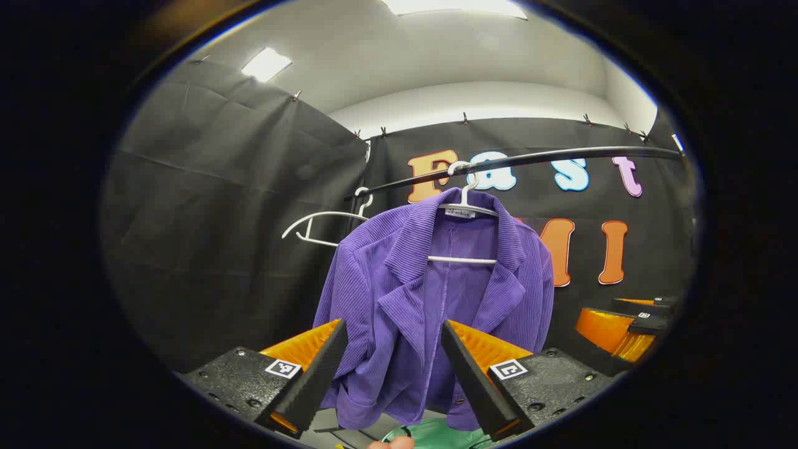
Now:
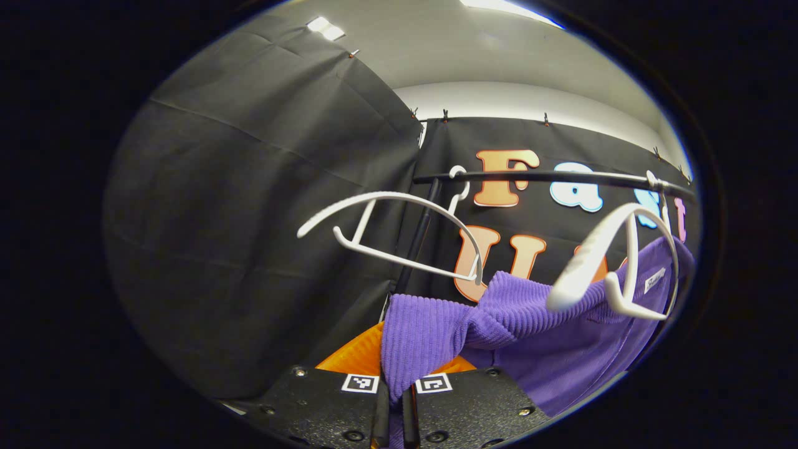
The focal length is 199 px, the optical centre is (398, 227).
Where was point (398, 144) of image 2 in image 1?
[347, 166]
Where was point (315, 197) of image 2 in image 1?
[290, 219]
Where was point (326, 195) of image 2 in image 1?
[298, 216]
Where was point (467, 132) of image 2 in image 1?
[401, 144]
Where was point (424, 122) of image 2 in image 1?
[368, 141]
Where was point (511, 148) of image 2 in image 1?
[435, 151]
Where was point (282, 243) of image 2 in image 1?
[274, 254]
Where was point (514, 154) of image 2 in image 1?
[437, 156]
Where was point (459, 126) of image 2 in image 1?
[394, 140]
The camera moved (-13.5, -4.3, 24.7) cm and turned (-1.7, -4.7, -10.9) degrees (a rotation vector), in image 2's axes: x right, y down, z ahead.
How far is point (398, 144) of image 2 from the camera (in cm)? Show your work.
Match in image 1: (347, 166)
Lens distortion: too large to triangulate
Estimated depth ≈ 89.6 cm
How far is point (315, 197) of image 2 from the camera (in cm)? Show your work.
Match in image 1: (290, 219)
Lens distortion: too large to triangulate
Estimated depth ≈ 59.3 cm
